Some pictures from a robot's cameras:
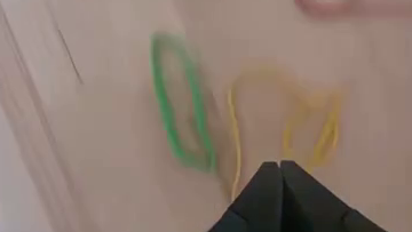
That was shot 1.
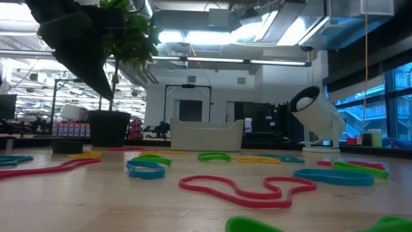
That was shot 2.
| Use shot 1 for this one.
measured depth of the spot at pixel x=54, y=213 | 22.2 cm. |
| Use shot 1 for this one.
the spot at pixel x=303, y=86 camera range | 19.7 cm. |
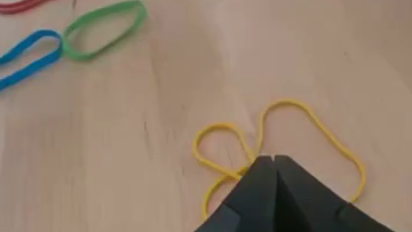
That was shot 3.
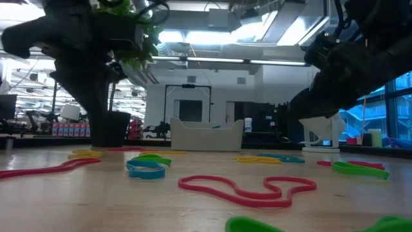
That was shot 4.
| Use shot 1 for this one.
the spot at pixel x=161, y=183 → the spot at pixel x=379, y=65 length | 13.6 cm. |
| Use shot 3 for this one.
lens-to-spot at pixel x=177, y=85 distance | 23.6 cm. |
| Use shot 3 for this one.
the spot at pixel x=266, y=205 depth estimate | 7.1 cm. |
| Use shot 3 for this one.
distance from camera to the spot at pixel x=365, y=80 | 21.1 cm. |
